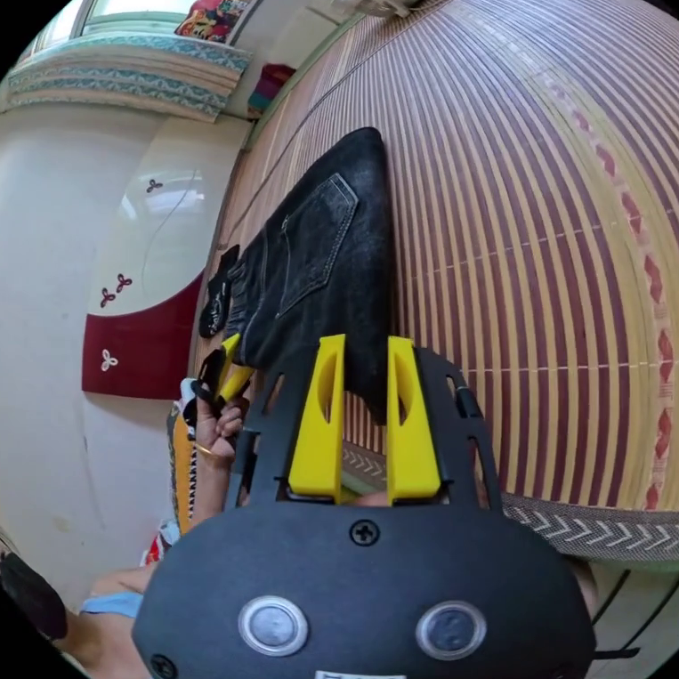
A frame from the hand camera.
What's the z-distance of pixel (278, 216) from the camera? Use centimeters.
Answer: The depth is 46.3 centimeters.
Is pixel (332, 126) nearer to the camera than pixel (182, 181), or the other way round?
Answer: I'd say pixel (332, 126).
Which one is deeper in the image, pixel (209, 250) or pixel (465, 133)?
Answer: Farther: pixel (209, 250)
